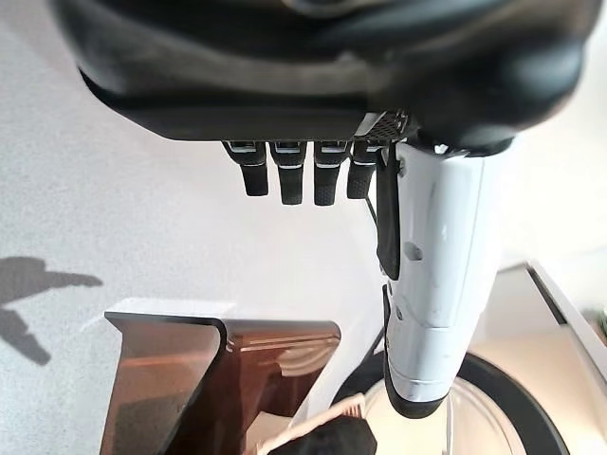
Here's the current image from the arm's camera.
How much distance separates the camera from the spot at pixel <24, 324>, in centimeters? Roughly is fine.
42

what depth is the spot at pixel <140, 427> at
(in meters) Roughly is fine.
0.50

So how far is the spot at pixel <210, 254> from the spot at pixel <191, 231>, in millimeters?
68

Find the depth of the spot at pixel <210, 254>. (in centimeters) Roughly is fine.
70

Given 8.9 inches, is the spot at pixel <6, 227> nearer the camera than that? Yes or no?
No.

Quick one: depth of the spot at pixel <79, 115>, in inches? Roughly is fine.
22

